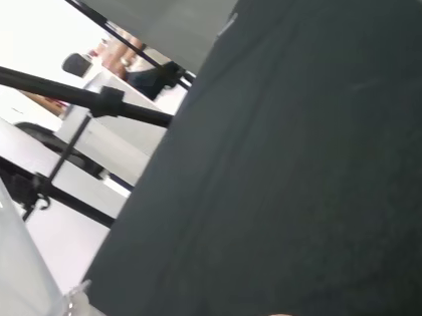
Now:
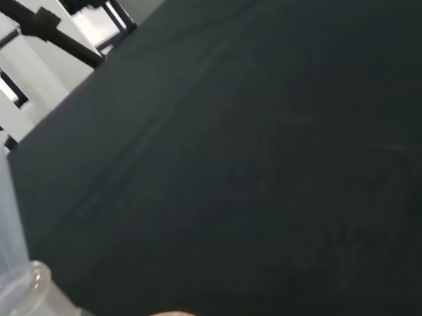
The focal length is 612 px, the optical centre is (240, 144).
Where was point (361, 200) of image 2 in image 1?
out of view
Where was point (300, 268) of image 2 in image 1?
[399, 232]
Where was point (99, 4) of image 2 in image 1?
[175, 82]
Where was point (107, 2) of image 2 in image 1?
[181, 78]
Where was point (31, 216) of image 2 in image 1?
[133, 280]
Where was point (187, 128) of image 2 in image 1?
[255, 142]
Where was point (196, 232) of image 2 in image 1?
[283, 236]
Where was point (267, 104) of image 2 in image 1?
[326, 86]
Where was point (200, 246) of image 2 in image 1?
[290, 249]
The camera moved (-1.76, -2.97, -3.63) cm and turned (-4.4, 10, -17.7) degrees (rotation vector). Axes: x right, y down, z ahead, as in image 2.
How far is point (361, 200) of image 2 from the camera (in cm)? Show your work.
Match in image 1: out of view, so can't triangulate
Depth ≈ 28.2 cm
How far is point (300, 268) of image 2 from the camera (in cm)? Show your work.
Match in image 1: (399, 232)
Lens distortion: small
Corrected for the turn = (399, 232) rotated by (4.4, -10, 17.7) degrees = (264, 210)
Disparity in y = 210 - 268 = -58 px
Pixels from centre = 210 - 144 = 66 px
Depth = (focal length * move down - pixels from centre * move ahead) / disparity = (612 * (-2.97) - 66 * (-3.63)) / (-58) = (-1817.64 - (-239.58)) / (-58) = -1578.06 / (-58) = 27.2 cm
